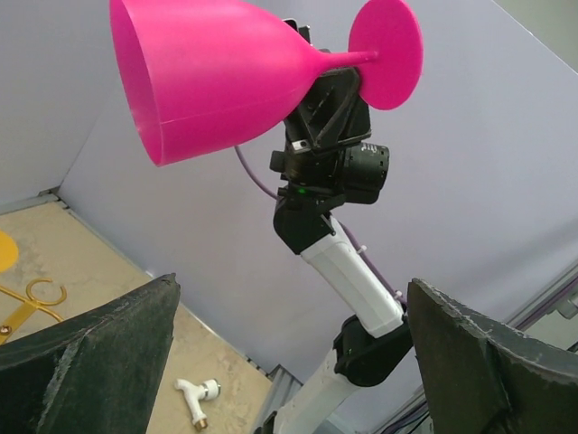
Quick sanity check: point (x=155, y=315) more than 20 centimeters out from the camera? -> no
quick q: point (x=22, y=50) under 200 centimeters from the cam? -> yes
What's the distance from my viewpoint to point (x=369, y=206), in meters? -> The depth is 0.825 meters.
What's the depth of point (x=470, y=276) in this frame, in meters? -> Estimated at 0.804 meters.
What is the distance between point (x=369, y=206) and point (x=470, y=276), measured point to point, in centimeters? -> Just about 26.1 centimeters.
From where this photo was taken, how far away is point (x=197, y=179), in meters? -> It's 0.938 meters away.
